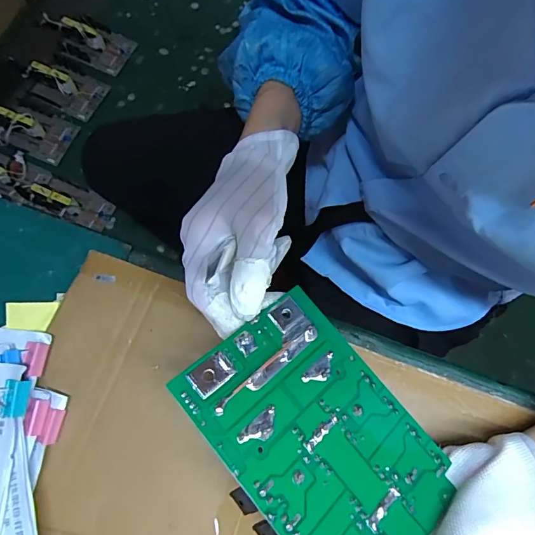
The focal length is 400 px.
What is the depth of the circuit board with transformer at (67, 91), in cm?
93.4
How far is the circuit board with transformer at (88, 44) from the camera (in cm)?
96.6
